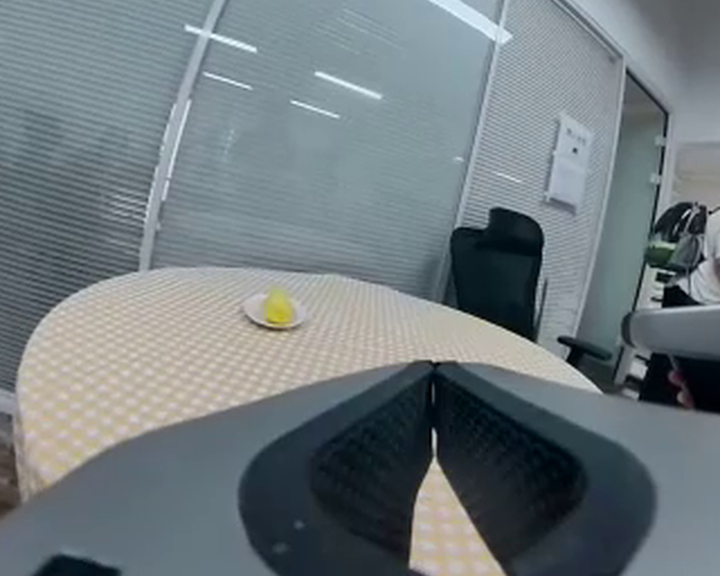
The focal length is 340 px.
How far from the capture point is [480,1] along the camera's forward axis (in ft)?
3.414

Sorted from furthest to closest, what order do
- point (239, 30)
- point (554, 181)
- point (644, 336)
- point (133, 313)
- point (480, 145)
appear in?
point (554, 181), point (480, 145), point (239, 30), point (133, 313), point (644, 336)

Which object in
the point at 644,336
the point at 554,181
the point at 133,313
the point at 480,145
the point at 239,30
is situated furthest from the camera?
the point at 554,181

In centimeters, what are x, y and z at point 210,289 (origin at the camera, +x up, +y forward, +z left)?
(-1.1, 75.7, 33.2)

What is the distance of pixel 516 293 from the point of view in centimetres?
134.6

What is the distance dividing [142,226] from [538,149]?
1636mm

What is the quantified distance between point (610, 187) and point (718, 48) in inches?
71.98

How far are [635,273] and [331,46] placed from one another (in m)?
2.645

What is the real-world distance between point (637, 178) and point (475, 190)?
1.699 metres

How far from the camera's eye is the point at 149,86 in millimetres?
831

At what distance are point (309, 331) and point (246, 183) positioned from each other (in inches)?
23.64

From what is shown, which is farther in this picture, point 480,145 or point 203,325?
point 480,145

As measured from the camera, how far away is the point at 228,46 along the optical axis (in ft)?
2.824

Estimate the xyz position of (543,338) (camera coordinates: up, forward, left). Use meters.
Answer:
(-0.321, 1.754, -0.996)

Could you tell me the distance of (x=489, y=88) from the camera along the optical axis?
3.840 ft

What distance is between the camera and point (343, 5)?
909 mm

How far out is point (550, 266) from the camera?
1.616m

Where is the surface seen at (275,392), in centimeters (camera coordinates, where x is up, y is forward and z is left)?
(-13.8, 45.8, 11.0)

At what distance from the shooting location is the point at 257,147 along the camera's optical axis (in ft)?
3.276

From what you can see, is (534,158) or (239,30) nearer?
(239,30)

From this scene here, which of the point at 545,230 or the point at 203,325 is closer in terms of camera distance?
the point at 203,325

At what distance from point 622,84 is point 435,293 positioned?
1802mm

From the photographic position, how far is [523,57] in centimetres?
119.4
